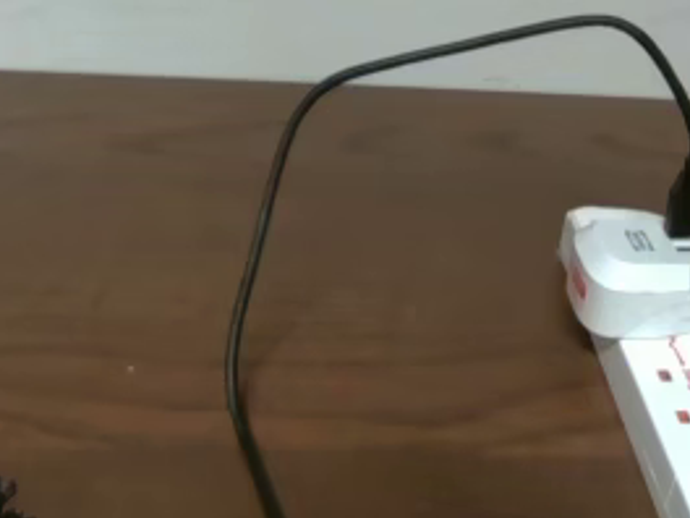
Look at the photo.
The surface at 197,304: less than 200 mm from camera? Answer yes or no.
No
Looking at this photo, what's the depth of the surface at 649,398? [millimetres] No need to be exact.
Approximately 315 mm
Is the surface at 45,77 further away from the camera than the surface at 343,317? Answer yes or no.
Yes
